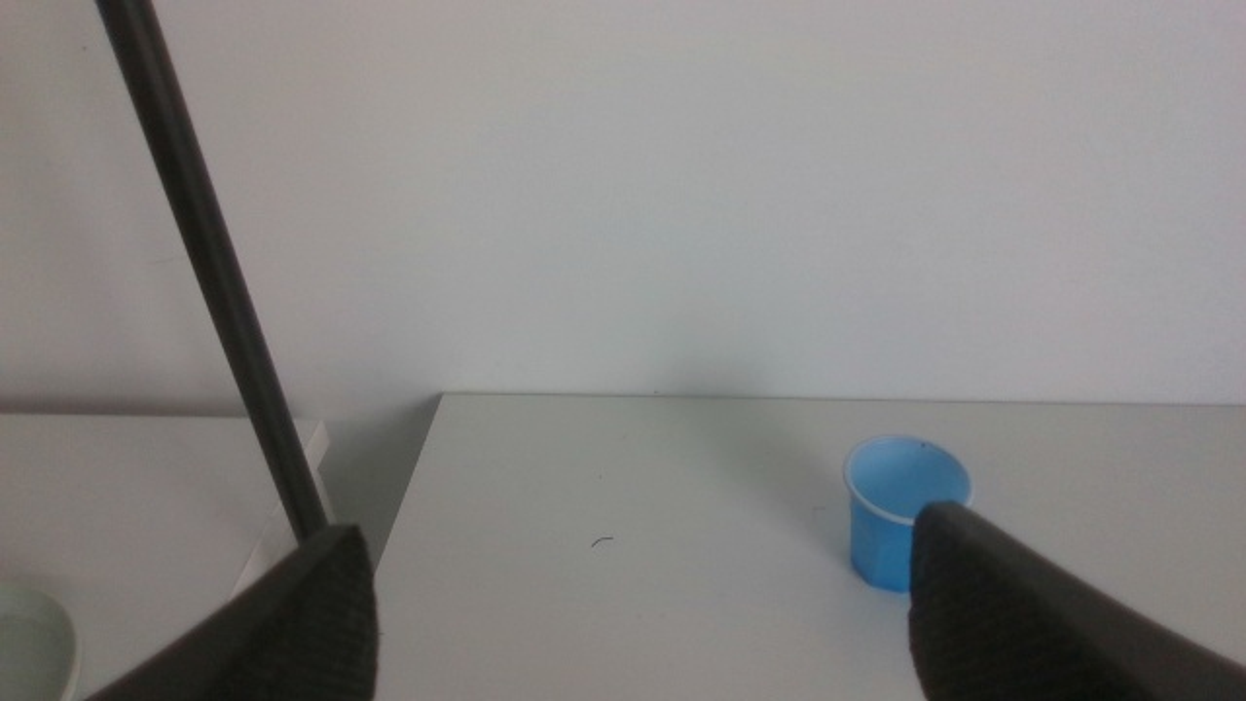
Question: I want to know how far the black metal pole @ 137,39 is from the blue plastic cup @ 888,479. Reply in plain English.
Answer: The estimated distance from the blue plastic cup @ 888,479 to the black metal pole @ 137,39 is 44.2 centimeters.

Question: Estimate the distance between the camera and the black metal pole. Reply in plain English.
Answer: The z-distance from the camera to the black metal pole is 35.6 centimeters.

